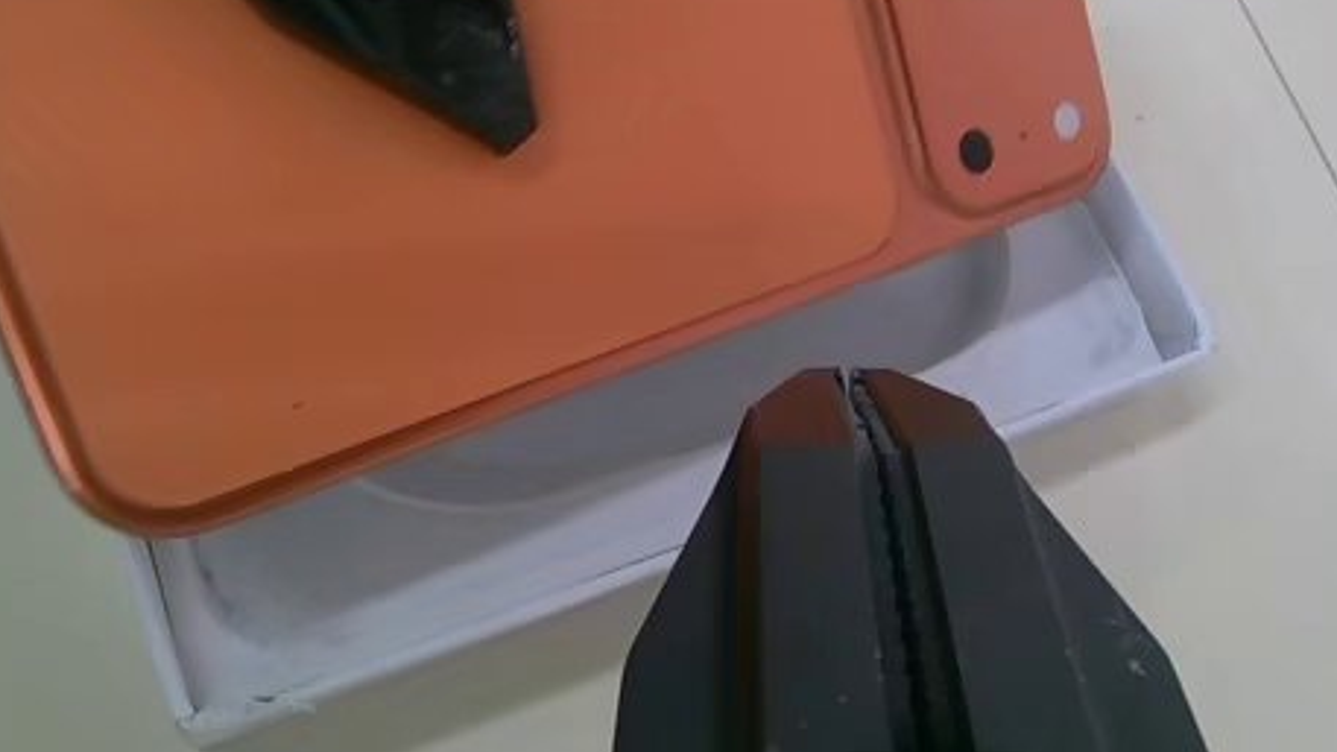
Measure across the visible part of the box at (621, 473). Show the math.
Physical size ≈ 19.0 cm
Edges: (154, 652), (1170, 264)
Apparent size = √((1170 - 154)² + (652 - 264)²) = 1088 px
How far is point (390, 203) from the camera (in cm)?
13.0
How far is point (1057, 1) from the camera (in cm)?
19.0
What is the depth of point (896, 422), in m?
0.08
